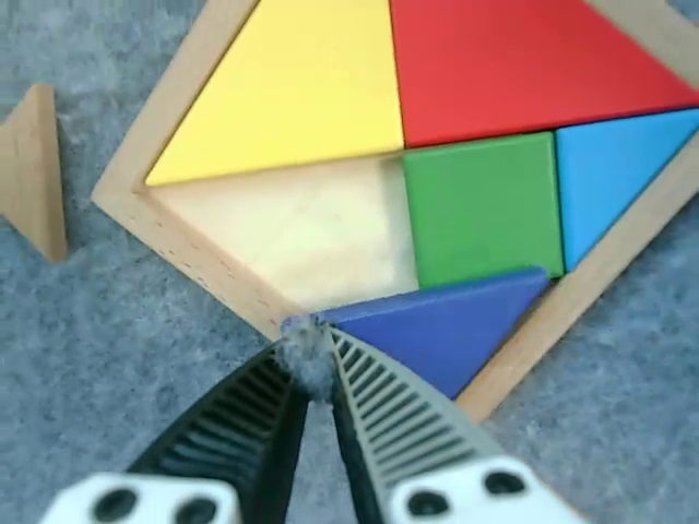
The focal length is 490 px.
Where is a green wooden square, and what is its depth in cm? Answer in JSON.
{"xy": [484, 195], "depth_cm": 12.2}
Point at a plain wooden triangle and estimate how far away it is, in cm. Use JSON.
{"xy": [30, 177], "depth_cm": 14.0}
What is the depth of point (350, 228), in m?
0.135
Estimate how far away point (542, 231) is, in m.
0.122
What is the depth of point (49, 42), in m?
0.141
